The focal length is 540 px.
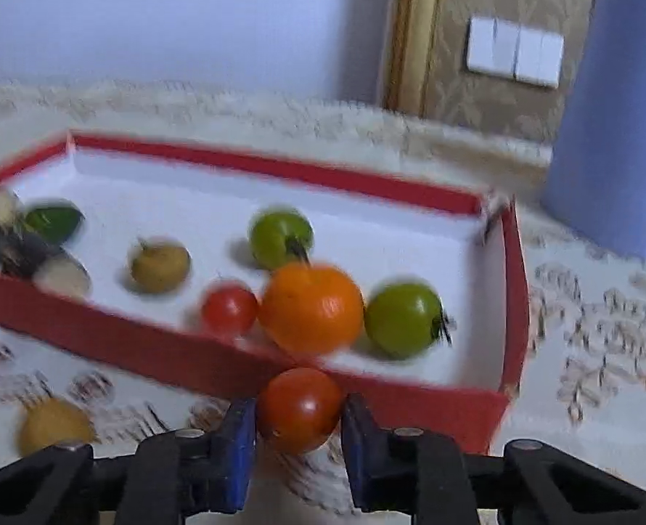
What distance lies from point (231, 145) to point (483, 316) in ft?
0.99

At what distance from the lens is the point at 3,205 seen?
0.26m

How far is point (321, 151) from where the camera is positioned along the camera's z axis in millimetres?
495

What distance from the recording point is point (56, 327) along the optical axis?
206 millimetres

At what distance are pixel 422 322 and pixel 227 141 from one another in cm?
32.8

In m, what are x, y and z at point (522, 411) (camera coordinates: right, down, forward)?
(0.086, 0.063, 0.216)

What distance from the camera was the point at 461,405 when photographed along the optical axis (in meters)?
0.17

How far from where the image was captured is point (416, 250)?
32.4 cm

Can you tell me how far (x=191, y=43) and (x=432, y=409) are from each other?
0.92 metres

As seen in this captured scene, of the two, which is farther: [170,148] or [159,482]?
[170,148]

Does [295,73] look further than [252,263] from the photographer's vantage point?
Yes

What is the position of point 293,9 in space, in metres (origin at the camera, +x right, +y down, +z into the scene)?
(-0.049, -0.455, 0.901)

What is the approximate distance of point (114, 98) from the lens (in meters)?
0.61

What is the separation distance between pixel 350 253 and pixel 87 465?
243mm

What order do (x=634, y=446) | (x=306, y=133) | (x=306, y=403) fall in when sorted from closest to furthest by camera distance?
1. (x=306, y=403)
2. (x=634, y=446)
3. (x=306, y=133)

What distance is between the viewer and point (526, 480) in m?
0.08

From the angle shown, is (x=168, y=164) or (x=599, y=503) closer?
(x=599, y=503)

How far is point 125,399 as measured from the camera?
0.20 m

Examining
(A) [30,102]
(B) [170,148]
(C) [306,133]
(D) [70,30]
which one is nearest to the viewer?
(B) [170,148]

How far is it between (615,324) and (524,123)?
702 mm

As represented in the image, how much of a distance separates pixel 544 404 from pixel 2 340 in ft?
0.80

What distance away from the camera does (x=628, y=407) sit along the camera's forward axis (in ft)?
0.72

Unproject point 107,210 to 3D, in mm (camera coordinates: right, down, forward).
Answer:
(-141, -34, 335)
